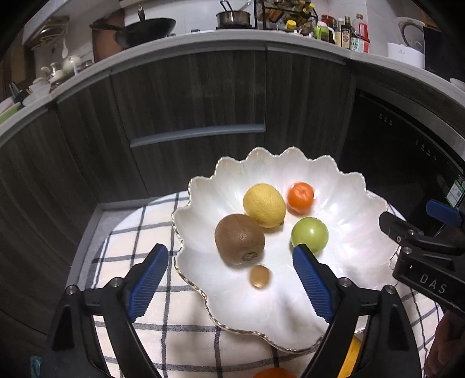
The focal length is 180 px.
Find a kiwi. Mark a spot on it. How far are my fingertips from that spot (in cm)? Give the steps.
Where the fingertips would meet: pixel (230, 244), depth ≈ 13.1 cm
Kiwi: pixel (239, 238), depth ≈ 18.9 cm
Ahead = object depth - fingertip depth = 18.9 - 13.1 = 5.8 cm
Right of the fingertips ≈ 1.0 cm
Down from the fingertips ≈ 0.9 cm
Distance = sqrt(ahead^2 + right^2 + down^2) = sqrt(5.8^2 + 1.0^2 + 0.9^2) = 6.0 cm
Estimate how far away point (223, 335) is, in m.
0.155
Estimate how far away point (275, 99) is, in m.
0.606
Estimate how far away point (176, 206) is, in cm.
30.4
